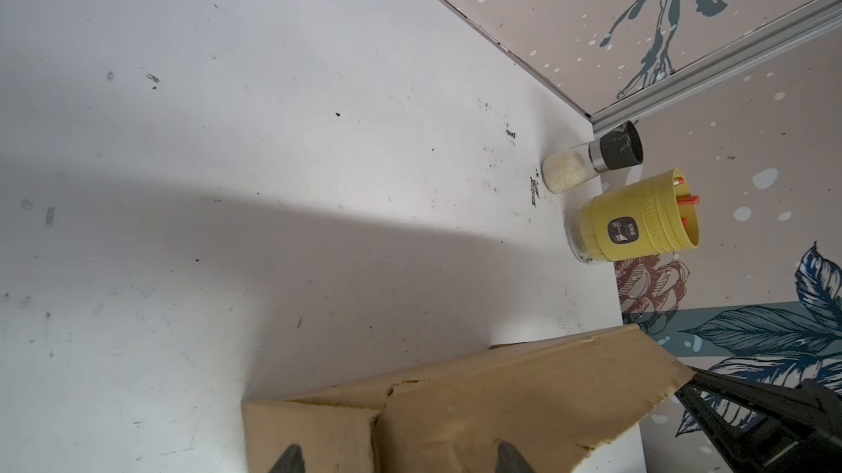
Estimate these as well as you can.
Hey, can you tell me if the yellow cup at 628,223 is narrower than 5 centimetres? True or false?

False

To place the box at 378,466 at the yellow cup at 628,223, which direction across the image would it travel, left or right?

right

Relative to the yellow cup at 628,223, is the box at 378,466 farther from or closer to the camera?

closer

Moving the yellow cup at 628,223 toward the box at 378,466: up or down, as seen in the picture?

down

